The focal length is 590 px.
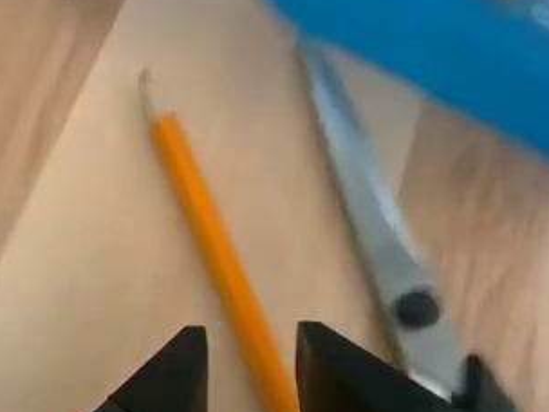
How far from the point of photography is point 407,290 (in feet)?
0.516

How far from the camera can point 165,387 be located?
2.96 inches

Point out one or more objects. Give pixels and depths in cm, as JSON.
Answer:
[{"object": "orange pencil", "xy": [210, 226], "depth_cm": 14.2}]

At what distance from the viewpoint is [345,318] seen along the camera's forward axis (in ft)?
0.498

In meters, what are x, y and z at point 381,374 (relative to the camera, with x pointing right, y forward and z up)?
(0.015, 0.084, -0.024)

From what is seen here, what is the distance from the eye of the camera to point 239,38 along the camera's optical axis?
167mm

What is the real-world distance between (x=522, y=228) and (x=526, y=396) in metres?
0.047

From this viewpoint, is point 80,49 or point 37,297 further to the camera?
point 80,49

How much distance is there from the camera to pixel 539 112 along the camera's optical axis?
0.166 meters

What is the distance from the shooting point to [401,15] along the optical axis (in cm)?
15.2

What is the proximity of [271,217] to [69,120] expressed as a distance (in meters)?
0.057

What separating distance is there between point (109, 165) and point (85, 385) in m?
0.054

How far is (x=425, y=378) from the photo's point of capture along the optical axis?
0.148 metres

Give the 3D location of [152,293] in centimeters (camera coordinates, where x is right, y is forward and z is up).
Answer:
(-2.9, 13.7, -2.1)

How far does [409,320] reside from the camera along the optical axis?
0.498ft

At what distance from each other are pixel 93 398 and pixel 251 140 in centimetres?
7.7

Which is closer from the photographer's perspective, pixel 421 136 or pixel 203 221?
pixel 203 221

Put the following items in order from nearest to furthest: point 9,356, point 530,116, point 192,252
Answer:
point 9,356 < point 192,252 < point 530,116
